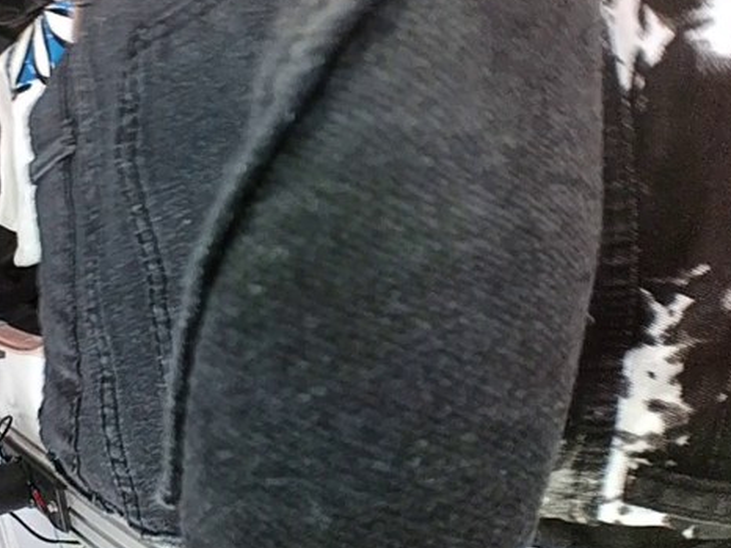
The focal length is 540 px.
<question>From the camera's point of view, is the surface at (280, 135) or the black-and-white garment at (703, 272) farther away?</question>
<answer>The black-and-white garment at (703, 272), by depth.</answer>
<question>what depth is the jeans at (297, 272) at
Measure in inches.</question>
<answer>The jeans at (297, 272) sits about 3.4 inches away.</answer>
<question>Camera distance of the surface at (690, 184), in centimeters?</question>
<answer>Its depth is about 14.6 centimeters.</answer>
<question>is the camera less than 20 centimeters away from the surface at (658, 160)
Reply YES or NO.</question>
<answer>YES</answer>
